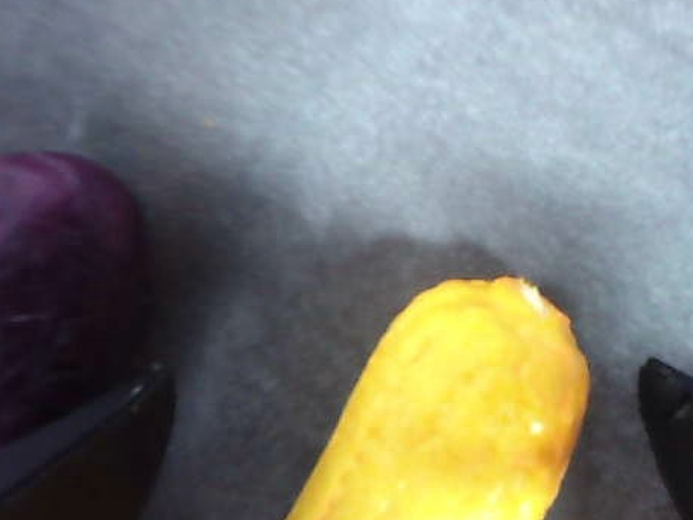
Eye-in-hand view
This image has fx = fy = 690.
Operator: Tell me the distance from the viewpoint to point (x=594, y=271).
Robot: about 15.0 cm
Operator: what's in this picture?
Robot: a close-up of a rounded yellow object on a grey surface, with a dark purple object at the left and dark gripper tips at the edges.
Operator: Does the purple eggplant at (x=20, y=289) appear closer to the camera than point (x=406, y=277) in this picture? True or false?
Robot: true
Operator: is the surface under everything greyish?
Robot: yes, it's grey
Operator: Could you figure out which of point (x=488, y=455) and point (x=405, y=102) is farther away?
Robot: point (x=405, y=102)
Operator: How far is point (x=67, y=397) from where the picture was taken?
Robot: about 13.7 cm
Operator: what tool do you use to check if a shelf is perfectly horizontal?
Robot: a spirit level
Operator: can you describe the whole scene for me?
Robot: a long yellow object with a rounded end sticks up from the bottom of the view, resting on a mottled grey surface. a dark purple, rounded object is partly cut off at the left edge. dark gripper fingers poke in from the lower left and the right.
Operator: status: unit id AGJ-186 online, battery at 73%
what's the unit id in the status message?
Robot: the unit id is AGJ-186.
